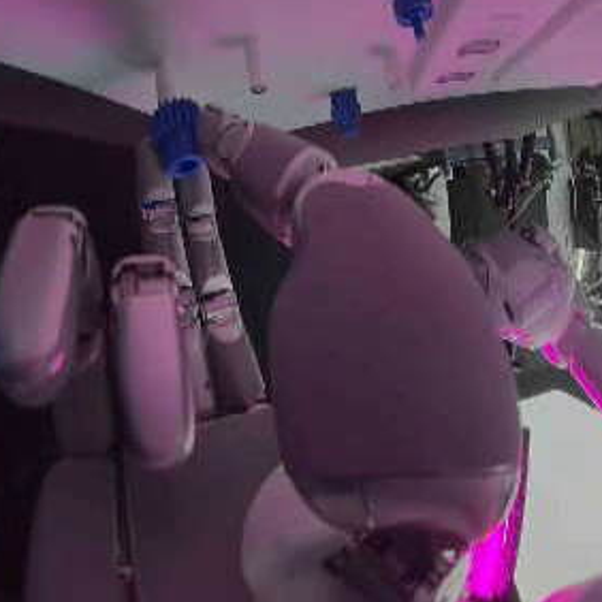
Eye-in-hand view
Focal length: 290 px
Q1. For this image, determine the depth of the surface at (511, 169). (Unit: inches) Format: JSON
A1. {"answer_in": 24.2}

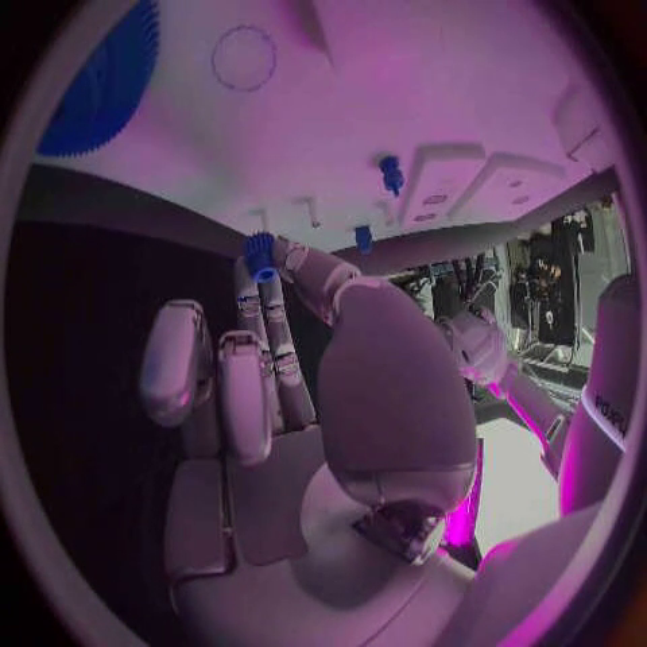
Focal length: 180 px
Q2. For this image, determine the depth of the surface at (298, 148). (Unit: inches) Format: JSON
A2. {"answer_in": 3.6}

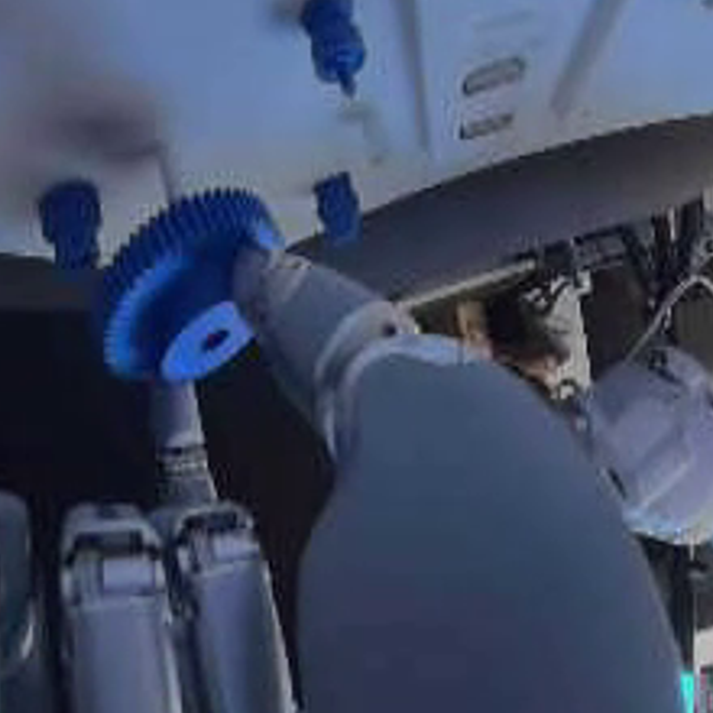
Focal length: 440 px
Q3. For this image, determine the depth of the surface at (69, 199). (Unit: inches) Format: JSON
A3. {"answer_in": 5.1}

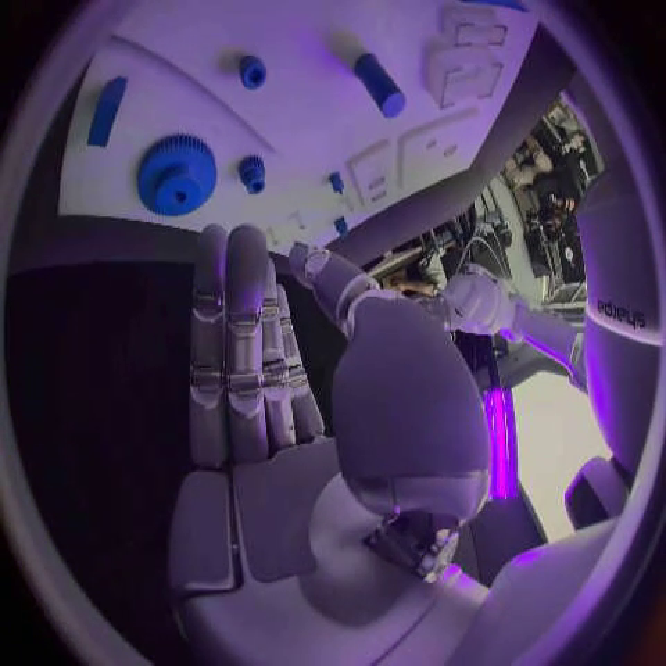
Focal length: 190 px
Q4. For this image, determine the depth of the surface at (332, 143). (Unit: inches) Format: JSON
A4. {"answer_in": 5.8}

